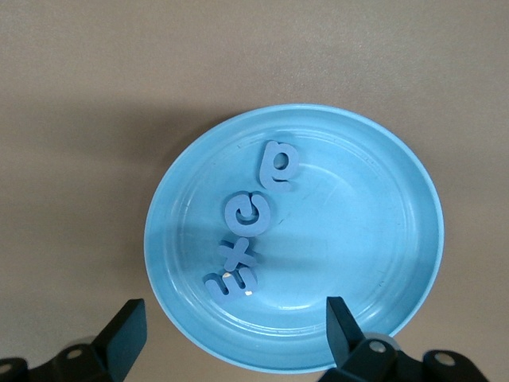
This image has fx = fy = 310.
Which way and how far, on each of its three axes, should the hand travel to reach the blue plate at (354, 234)? In millimetres, please. Roughly is fine. Answer in JSON. Use signs: + is left and down and forward.
Answer:
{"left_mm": -82, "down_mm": -23, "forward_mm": 59}
